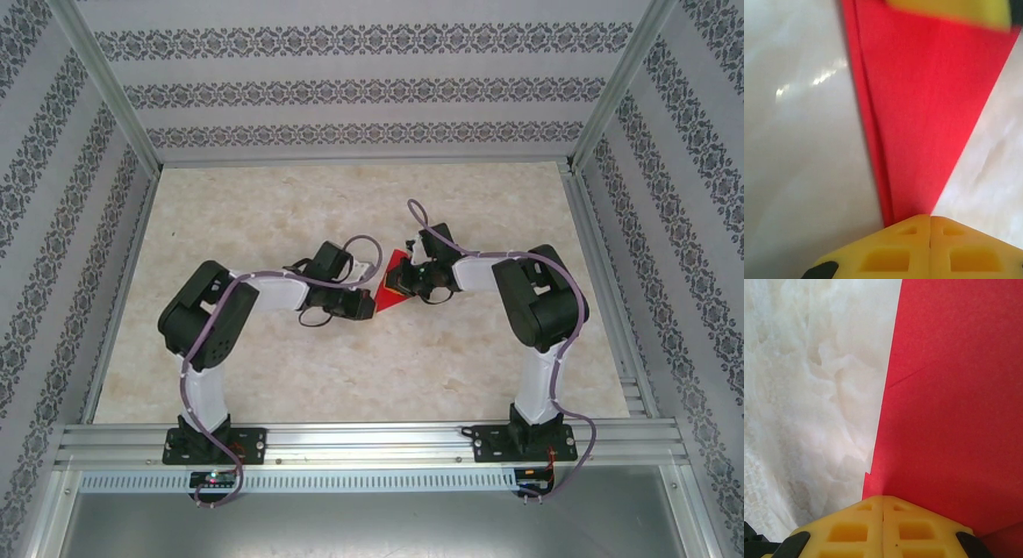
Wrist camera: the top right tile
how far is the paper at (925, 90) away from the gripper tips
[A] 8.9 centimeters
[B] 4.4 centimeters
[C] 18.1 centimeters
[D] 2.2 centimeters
B

